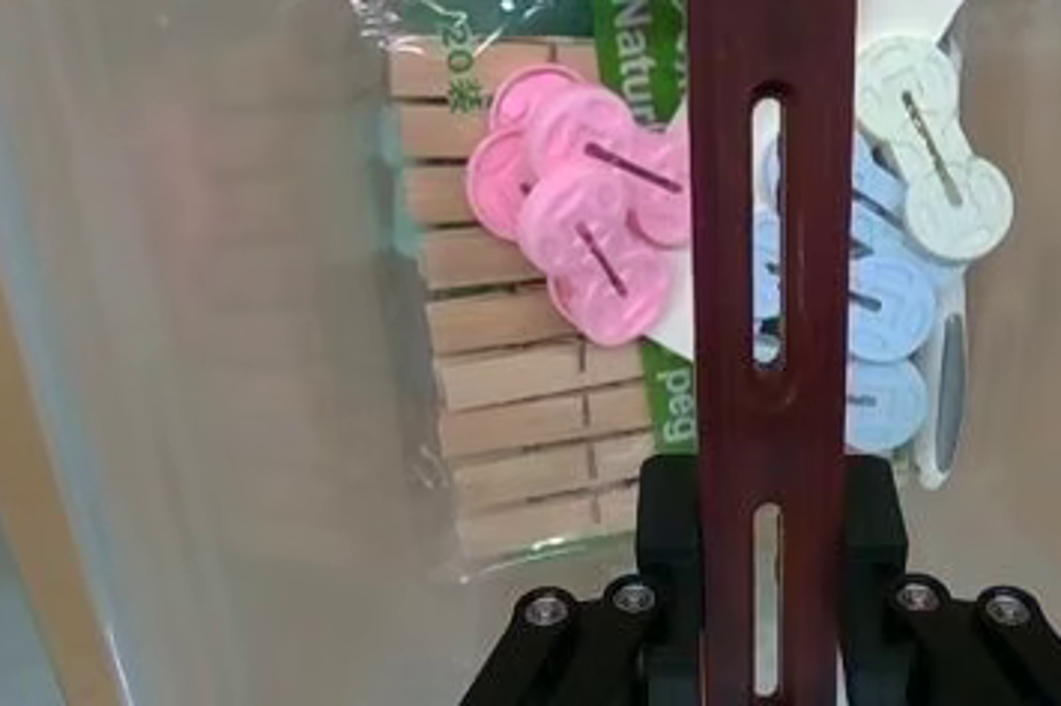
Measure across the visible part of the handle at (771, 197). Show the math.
Actual size ~ 2.0 cm
Opposite edges: (691, 197), (850, 197)
Apparent size = 850 - 691 = 159 px
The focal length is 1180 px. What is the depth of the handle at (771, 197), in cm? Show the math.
Distance = focal length * actual size / apparent size = 1180 * 2.0 / 159 = 14.8 cm
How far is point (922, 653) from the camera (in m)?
0.149
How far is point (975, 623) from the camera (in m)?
0.151
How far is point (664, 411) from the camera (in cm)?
29.5
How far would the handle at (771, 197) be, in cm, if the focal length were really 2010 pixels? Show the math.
Distance = focal length * actual size / apparent size = 2010 * 2.0 / 159 = 25.3 cm
